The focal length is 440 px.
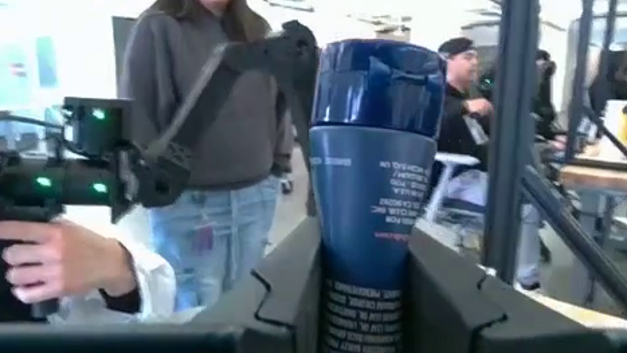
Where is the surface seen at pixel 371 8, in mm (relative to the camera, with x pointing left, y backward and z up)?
(-667, -4983, 1945)

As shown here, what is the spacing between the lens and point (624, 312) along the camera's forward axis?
1.492 ft

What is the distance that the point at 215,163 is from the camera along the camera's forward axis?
4.015 feet

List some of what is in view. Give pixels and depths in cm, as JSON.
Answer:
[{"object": "dark navy mini tube", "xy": [369, 193], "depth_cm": 8.5}]

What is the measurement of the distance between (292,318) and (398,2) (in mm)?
5332

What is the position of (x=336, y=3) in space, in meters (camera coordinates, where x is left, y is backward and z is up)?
(-0.263, -4.982, 2.006)

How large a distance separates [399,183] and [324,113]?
21 mm

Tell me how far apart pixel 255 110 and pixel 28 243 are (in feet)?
3.03

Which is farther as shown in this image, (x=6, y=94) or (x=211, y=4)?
(x=6, y=94)

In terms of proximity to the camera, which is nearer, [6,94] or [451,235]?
[451,235]

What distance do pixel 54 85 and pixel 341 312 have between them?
4.44 m

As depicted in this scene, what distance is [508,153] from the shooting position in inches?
19.49

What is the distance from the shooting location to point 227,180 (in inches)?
49.25

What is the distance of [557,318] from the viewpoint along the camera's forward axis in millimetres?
62

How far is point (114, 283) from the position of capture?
0.42 metres

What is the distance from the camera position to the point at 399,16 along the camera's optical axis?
16.379ft

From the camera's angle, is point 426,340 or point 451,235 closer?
point 426,340

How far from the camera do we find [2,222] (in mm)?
352
